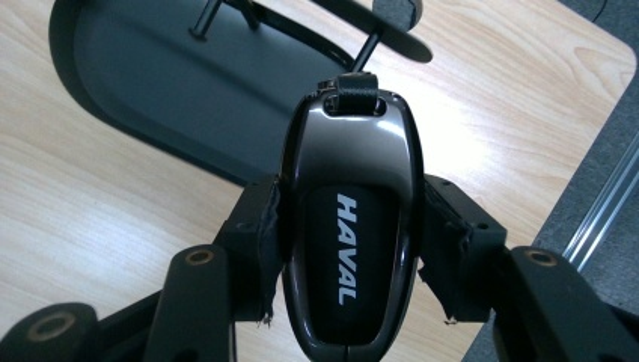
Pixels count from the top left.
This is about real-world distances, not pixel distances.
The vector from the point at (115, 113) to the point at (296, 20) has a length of 0.197 metres.
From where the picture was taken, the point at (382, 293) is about 0.089 metres away.
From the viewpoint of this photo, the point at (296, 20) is 0.314 metres away.
